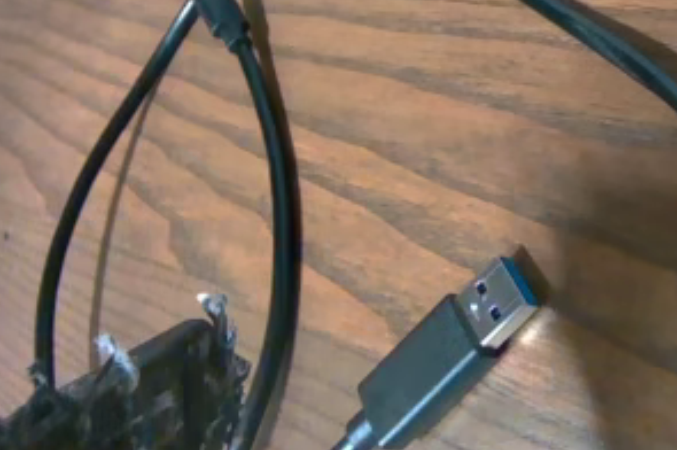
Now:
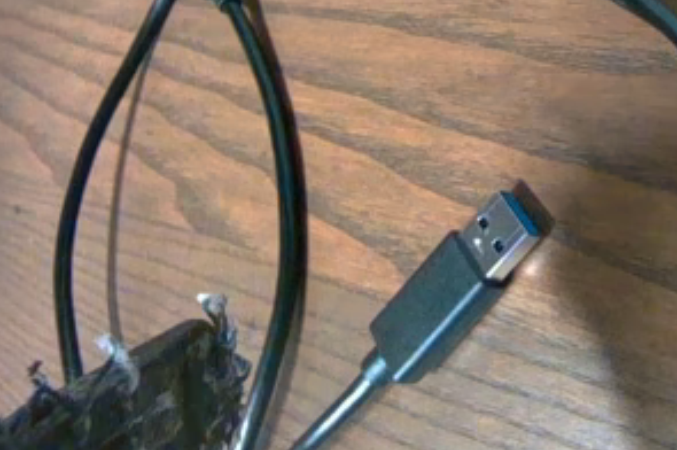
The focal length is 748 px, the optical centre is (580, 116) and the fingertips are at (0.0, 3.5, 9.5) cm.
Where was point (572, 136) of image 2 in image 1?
[576, 206]
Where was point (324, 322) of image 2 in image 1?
[311, 378]
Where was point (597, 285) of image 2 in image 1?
[594, 361]
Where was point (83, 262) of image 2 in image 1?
[68, 296]
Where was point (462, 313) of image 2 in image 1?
[454, 380]
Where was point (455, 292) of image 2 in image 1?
[448, 358]
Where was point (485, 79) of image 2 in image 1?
[491, 140]
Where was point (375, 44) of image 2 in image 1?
[382, 97]
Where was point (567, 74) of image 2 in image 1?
[575, 142]
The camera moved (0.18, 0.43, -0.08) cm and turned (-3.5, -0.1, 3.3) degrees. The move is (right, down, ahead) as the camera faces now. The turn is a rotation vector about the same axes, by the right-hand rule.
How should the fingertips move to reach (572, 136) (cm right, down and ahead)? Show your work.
In image 1: (576, 206)
Lens distortion: small
Corrected for the turn = (576, 206) rotated by (3.5, 0.1, -3.3) degrees = (581, 160)
Shift in y = 160 - 136 = 24 px
Pixels from centre = 160 - 116 = 44 px
Depth = (focal length * move down - pixels from centre * move ahead) / shift = (748 * 0.43 - 44 * (-0.08)) / 24 = (321.64 - (-3.52)) / 24 = 325.16 / 24 = 13.5 cm
Right of the camera = (x - centre x) * depth / focal length = (572 - 580) * 13.5 / 748 = -0.1 cm
Down from the camera = (y - centre y) * depth / focal length = (136 - 116) * 13.5 / 748 = 0.4 cm
Offset = (right, down, depth) - fingertips = (-0.1, 0.4, 13.5) - (0.0, 3.5, 9.5) = (-0.1, -3.1, 4.0) cm
Would the fingertips close on that exact spot? no
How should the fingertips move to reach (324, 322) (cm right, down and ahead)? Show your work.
In image 1: (311, 378)
Lens distortion: small
Corrected for the turn = (311, 378) rotated by (3.5, 0.1, -3.3) degrees = (332, 342)
Shift in y = 342 - 322 = 20 px
Pixels from centre = 342 - 116 = 226 px
Depth = (focal length * move down - pixels from centre * move ahead) / shift = (748 * 0.43 - 226 * (-0.08)) / 20 = (321.64 - (-18.08)) / 20 = 339.72 / 20 = 17.0 cm
Right of the camera = (x - centre x) * depth / focal length = (324 - 580) * 17.0 / 748 = -5.8 cm
Down from the camera = (y - centre y) * depth / focal length = (322 - 116) * 17.0 / 748 = 4.7 cm
Offset = (right, down, depth) - fingertips = (-5.8, 4.7, 17.0) - (0.0, 3.5, 9.5) = (-5.8, 1.2, 7.5) cm
Would the fingertips close on that exact spot? no
